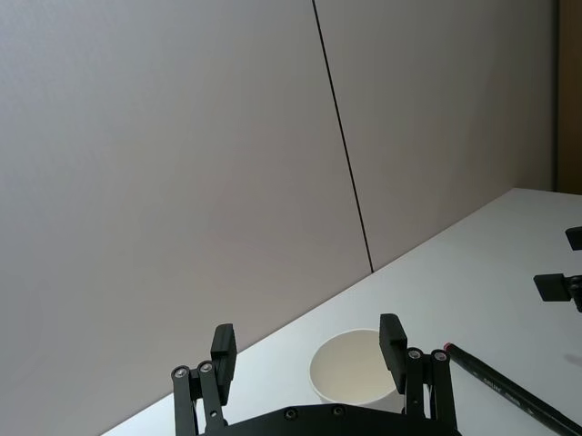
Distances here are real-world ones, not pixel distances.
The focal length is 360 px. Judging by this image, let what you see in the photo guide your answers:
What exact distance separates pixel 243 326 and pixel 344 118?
1.163ft

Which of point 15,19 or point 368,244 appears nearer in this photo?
point 15,19

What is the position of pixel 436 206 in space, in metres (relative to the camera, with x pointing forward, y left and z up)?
(0.697, -0.280, 0.012)

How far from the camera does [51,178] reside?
1.271 feet

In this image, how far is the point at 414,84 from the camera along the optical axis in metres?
0.609

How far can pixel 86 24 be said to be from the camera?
38.0 centimetres

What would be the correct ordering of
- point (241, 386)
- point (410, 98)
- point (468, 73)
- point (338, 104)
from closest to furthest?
point (241, 386) → point (338, 104) → point (410, 98) → point (468, 73)

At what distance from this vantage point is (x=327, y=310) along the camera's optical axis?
57.9cm

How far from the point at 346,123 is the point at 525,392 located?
0.409m

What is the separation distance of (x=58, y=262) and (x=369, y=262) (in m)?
0.469

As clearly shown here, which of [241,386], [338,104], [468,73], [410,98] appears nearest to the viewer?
[241,386]

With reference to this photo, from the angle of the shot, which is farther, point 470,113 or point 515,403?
point 470,113

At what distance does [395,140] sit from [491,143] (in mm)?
269

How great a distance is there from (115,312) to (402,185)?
49.5 centimetres

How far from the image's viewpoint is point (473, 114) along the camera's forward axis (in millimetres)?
694

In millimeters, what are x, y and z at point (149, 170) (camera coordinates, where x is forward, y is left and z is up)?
(436, 174, 52)

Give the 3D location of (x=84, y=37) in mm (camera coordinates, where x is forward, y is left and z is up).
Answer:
(381, 224, 188)

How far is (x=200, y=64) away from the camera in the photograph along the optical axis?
1.456 feet

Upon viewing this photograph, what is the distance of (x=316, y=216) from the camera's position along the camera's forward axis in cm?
56.7

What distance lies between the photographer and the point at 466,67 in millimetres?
659

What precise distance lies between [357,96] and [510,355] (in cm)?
40.8

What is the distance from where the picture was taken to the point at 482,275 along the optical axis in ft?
1.837

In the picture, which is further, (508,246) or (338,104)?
(508,246)
